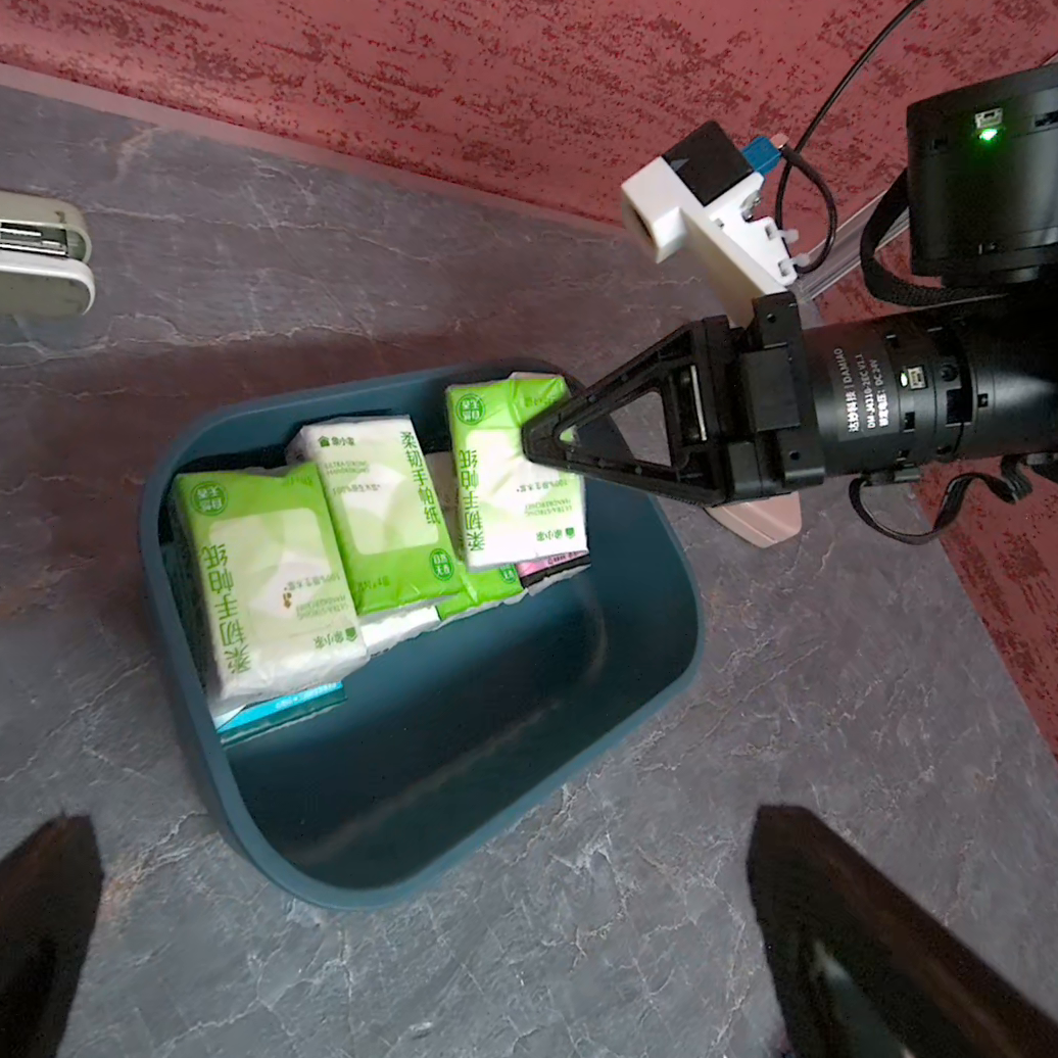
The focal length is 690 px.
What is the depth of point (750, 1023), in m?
0.323
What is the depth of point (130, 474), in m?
0.290
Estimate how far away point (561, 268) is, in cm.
52.4
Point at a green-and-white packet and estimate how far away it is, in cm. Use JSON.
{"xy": [516, 485], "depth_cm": 30.5}
